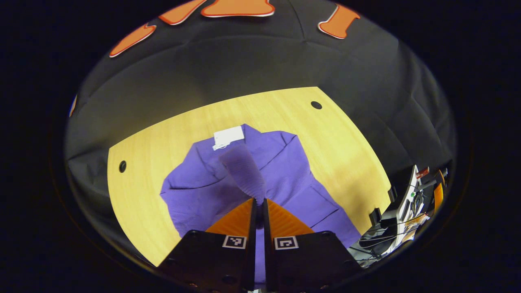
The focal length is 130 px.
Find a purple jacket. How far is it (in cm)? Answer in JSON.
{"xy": [285, 171], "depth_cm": 34.5}
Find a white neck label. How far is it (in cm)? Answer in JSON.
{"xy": [228, 137], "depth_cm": 38.8}
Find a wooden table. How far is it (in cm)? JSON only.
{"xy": [334, 138], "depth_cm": 41.7}
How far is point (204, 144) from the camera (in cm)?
36.7
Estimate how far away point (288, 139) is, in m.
0.394
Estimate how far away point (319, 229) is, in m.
0.264
